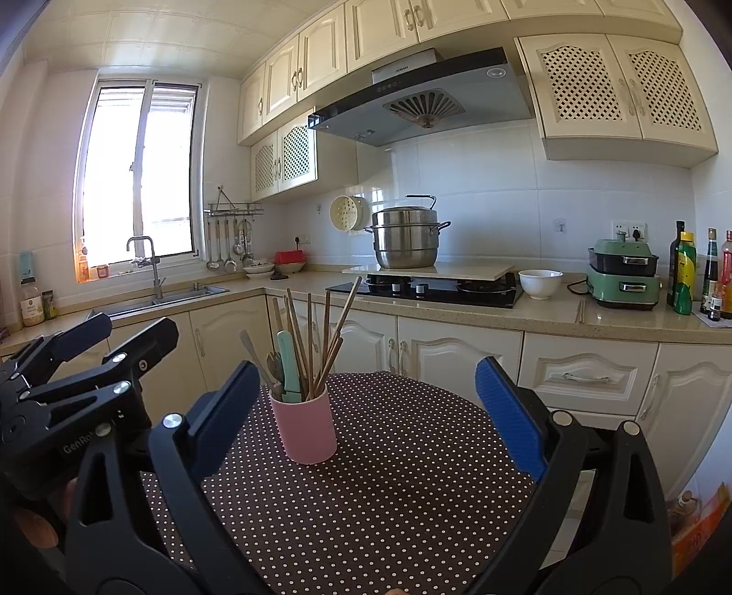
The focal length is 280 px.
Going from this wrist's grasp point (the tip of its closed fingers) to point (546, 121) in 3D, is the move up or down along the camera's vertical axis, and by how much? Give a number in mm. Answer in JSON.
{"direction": "up", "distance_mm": 572}

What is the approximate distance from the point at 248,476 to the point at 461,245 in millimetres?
1270

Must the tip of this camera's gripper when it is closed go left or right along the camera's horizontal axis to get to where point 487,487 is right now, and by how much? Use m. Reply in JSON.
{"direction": "right", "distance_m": 0.147}

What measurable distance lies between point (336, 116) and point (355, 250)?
878mm

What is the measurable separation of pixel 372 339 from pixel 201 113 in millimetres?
1972

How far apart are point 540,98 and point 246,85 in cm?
197.1

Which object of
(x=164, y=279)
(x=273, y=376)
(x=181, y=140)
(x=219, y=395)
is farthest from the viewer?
(x=181, y=140)

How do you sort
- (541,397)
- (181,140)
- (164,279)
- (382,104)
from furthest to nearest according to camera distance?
(181,140), (164,279), (382,104), (541,397)

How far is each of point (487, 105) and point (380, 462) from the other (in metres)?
1.234

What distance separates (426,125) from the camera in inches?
43.15

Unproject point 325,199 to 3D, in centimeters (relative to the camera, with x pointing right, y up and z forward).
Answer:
(-28.4, 56.2, 185.4)

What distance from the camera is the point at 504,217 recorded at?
3.770 feet

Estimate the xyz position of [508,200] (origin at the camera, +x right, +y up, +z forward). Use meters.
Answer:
(0.631, 0.367, 1.122)

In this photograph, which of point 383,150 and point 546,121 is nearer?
point 546,121

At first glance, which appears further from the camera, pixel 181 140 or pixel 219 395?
pixel 181 140

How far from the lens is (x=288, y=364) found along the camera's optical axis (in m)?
0.386

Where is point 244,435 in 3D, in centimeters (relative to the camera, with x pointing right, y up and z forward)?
(-20.7, -25.7, 39.3)

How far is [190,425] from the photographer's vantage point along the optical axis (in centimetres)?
7.2

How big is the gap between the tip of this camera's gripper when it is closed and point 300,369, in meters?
0.292

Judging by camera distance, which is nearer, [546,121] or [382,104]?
[546,121]

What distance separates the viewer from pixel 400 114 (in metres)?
1.098

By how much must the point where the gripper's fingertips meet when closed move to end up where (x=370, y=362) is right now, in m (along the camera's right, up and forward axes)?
(0.008, -0.259, 0.891)

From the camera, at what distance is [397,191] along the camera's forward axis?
4.901ft

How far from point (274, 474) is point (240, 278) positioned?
67.53 inches

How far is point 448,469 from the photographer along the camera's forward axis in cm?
30.6

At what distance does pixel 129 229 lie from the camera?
50.78 inches

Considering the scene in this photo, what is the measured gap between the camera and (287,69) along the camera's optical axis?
1.289m
